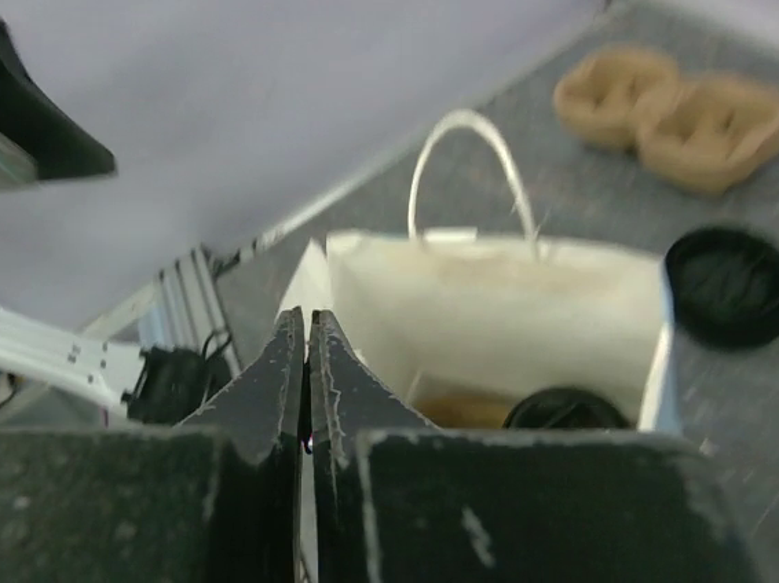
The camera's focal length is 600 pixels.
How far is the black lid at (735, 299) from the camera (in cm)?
48.4
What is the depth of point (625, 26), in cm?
77.7
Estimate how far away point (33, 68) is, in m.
0.676
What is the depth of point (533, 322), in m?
0.399
